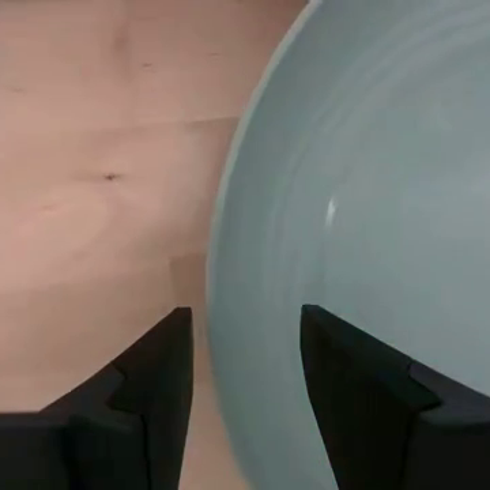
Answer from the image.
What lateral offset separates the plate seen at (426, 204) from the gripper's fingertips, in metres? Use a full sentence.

The sideways correction needed to align the end effector with the plate seen at (426, 204) is 0.075 m to the right.

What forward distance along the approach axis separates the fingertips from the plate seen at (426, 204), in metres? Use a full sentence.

Depth-wise, along the approach, the plate seen at (426, 204) lies in front of the fingers by 0.068 m.

